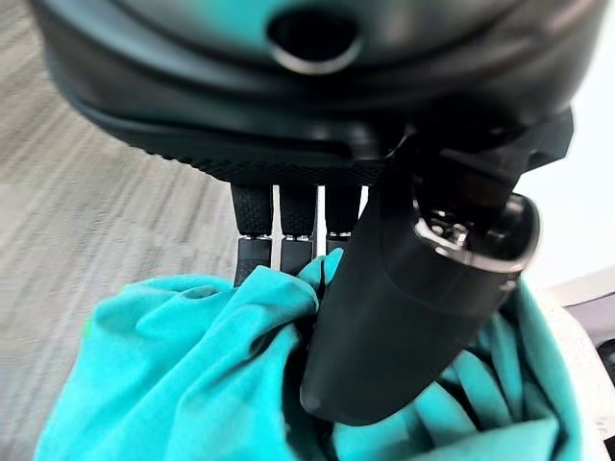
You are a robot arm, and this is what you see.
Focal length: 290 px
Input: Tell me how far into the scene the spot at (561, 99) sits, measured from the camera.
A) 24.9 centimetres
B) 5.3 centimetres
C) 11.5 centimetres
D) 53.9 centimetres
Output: B
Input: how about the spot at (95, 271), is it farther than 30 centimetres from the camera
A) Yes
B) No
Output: A
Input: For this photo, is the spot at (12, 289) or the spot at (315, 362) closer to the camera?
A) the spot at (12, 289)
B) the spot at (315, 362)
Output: B
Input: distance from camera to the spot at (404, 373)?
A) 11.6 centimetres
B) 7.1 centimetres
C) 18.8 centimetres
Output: B
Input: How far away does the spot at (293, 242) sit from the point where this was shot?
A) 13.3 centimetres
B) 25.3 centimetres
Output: A
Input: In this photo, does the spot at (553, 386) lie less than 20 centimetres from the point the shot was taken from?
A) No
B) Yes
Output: B
